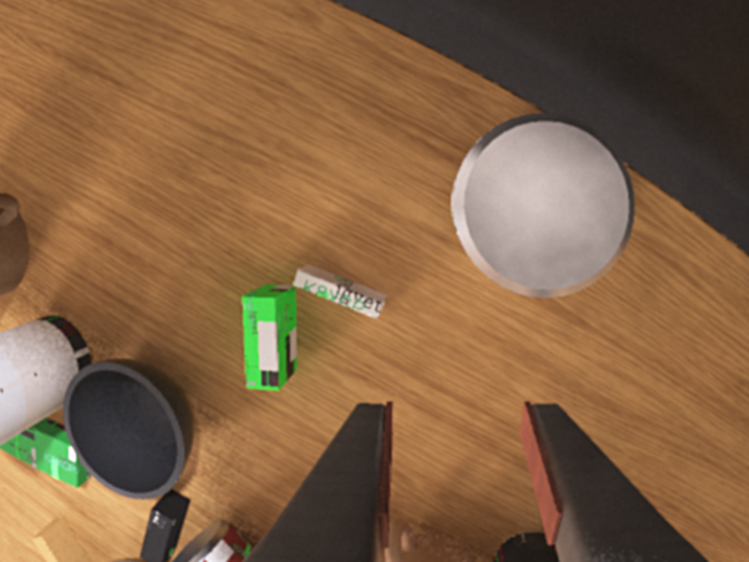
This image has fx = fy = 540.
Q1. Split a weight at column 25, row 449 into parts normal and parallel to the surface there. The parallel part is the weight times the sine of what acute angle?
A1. about 0°

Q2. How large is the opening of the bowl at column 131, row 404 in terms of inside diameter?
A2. about 3.4 in

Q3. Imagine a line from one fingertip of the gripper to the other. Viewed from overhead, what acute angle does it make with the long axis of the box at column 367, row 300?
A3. about 21°

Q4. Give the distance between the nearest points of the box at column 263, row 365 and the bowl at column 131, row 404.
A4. about 1.9 in

